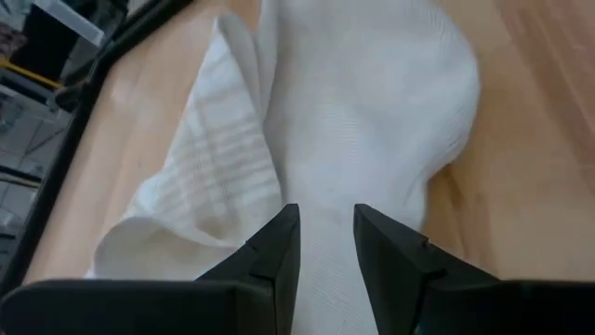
**Question:** How far would my fingertips travel in a straight line to get to the towel at <324, 270>? [cm] Number only.
**Answer:** 5.5

